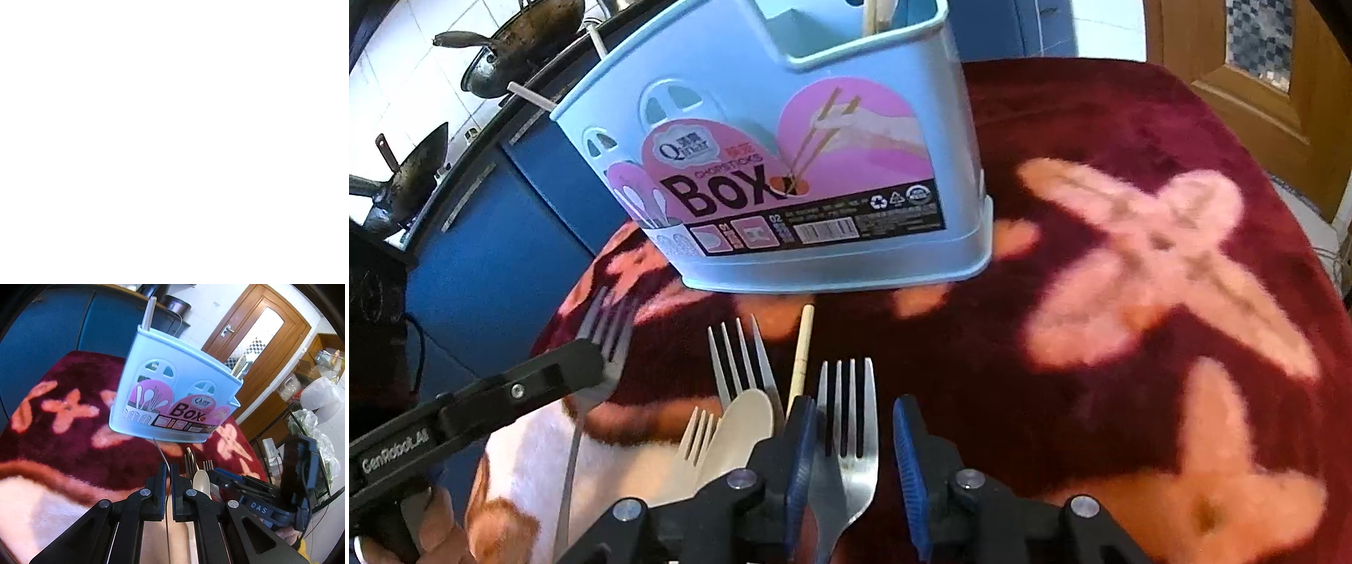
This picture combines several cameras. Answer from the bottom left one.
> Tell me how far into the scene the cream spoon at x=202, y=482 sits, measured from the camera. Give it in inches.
around 6.7 in
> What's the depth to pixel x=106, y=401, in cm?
around 21.2 cm
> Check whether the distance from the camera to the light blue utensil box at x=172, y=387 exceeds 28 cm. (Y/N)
N
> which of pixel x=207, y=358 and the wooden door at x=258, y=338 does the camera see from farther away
the wooden door at x=258, y=338
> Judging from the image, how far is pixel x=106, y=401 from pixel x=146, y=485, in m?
around 0.182 m
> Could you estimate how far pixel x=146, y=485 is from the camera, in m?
around 0.087 m
